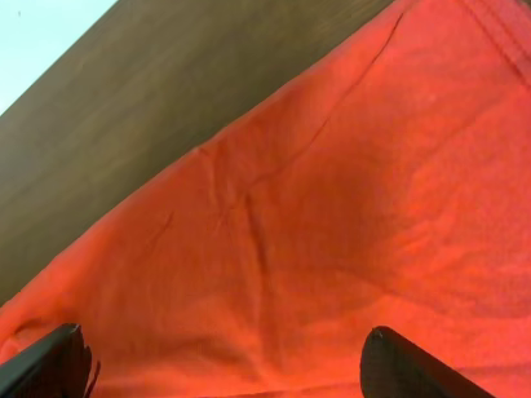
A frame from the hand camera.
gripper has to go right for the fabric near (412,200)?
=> yes
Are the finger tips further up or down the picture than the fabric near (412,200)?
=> down
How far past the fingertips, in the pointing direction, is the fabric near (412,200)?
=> 4in
